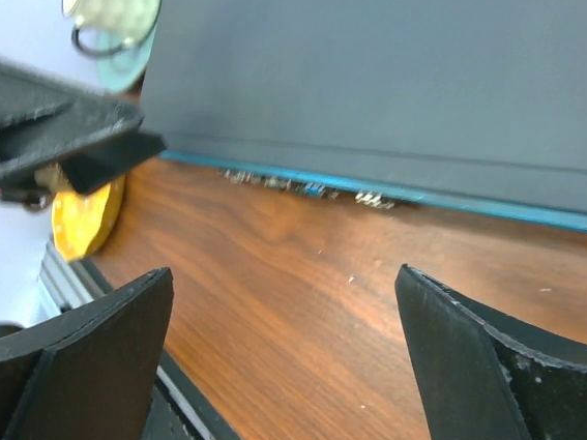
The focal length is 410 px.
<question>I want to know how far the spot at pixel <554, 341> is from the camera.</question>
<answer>0.08 metres.</answer>
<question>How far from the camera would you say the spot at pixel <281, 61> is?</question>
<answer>0.28 metres.</answer>
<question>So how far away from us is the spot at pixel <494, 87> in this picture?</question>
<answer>0.18 metres.</answer>
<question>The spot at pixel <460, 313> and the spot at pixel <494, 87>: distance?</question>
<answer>0.12 metres.</answer>
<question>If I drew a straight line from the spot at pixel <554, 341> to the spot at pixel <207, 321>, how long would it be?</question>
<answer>0.31 metres.</answer>
